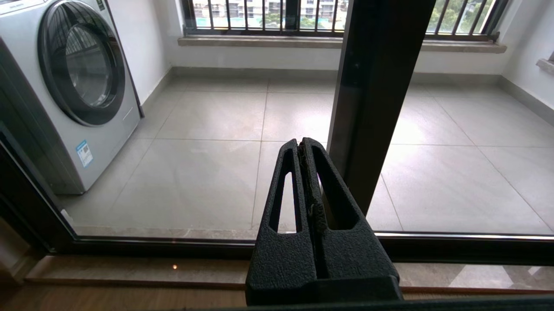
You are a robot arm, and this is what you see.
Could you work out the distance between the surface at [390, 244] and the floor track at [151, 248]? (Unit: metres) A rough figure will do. 0.81
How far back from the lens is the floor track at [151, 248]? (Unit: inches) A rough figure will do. 36
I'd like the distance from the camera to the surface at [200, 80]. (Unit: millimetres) 1956
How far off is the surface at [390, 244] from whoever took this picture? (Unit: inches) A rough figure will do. 38
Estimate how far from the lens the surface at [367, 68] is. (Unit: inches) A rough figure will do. 22
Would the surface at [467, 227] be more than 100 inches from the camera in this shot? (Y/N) N
